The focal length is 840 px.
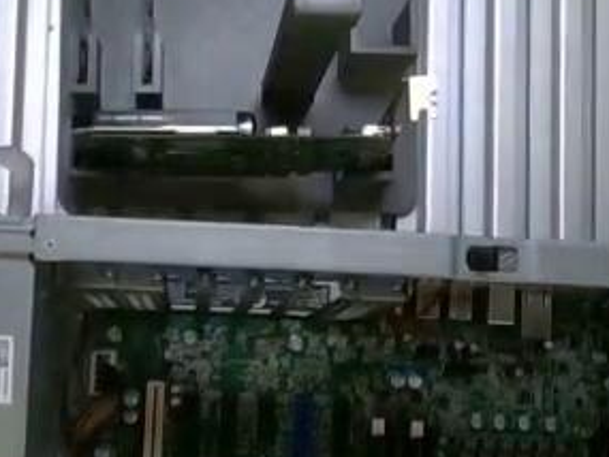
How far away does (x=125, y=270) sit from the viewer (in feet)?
1.091

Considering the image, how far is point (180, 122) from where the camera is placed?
417mm

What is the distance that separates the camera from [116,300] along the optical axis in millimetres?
409

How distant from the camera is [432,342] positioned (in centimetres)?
47.5

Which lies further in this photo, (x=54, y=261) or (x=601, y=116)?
(x=601, y=116)

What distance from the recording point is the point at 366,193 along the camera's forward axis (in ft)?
1.645

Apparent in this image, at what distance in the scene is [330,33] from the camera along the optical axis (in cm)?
38.8

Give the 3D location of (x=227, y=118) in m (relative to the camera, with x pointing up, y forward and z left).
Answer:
(0.053, 0.423, 0.039)

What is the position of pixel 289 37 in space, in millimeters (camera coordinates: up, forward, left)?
(84, 395, 8)

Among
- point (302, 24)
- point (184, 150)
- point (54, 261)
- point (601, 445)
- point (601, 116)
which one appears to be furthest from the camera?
point (601, 116)

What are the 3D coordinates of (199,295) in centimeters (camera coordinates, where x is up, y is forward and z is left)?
(-3.2, 39.9, 5.0)

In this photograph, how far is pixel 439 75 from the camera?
525 mm

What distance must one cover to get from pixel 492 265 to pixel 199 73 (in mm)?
232

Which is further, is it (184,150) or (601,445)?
(601,445)

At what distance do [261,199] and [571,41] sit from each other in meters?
0.208

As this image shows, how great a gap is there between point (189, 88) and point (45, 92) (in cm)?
8.4

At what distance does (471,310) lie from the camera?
0.467 m

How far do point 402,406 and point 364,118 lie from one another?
0.543 feet

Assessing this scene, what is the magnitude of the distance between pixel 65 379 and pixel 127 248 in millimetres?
101

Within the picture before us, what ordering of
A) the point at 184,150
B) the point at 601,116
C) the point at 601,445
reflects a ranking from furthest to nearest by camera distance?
the point at 601,116 → the point at 601,445 → the point at 184,150

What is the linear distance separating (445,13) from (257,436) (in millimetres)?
273

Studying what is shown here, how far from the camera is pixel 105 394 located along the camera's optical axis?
0.386 meters
